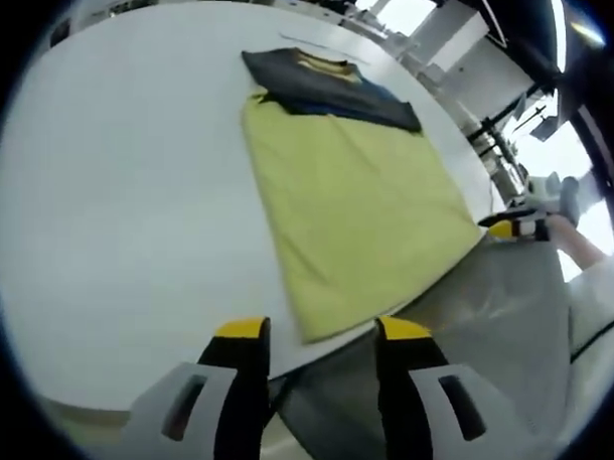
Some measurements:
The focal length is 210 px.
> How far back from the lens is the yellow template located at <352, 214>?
Measured from the camera, the yellow template located at <352, 214> is 18.8 cm away.
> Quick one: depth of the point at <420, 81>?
In camera coordinates, the point at <420, 81> has a depth of 256.5 cm.
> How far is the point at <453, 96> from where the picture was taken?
The estimated depth of the point at <453, 96> from the camera is 336.1 cm.
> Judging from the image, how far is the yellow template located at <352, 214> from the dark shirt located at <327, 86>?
The estimated distance from the dark shirt located at <327, 86> to the yellow template located at <352, 214> is 22.3 cm.
